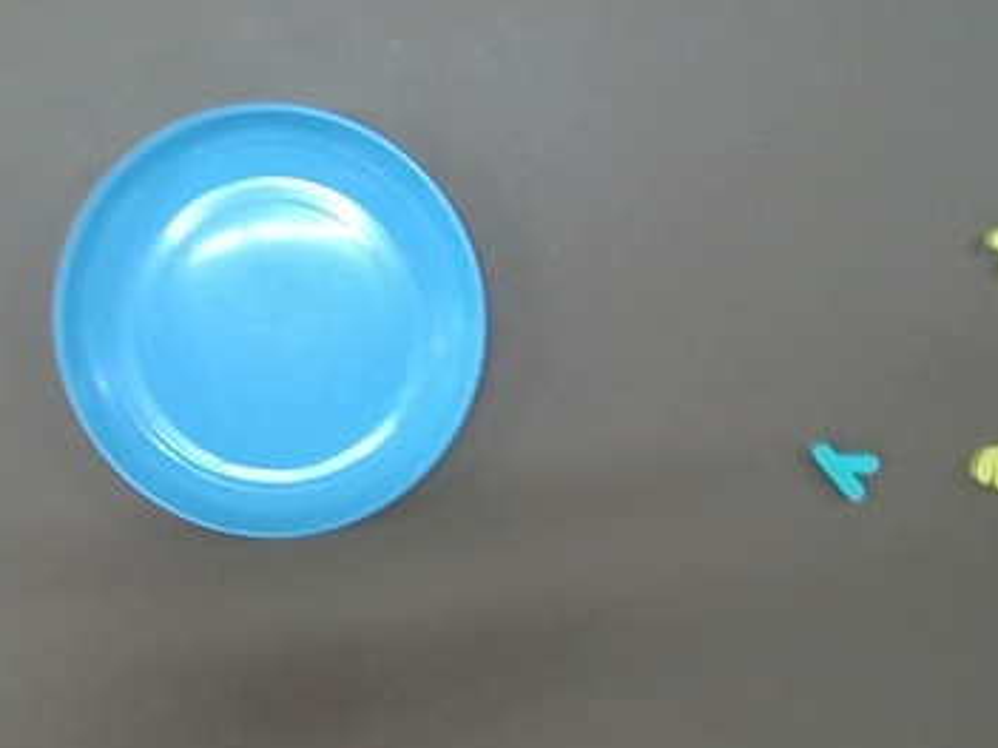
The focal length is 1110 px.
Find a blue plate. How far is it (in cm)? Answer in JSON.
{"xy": [271, 288], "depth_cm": 51.9}
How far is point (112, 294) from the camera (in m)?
0.51
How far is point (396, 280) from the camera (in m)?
0.52
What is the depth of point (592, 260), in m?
0.52
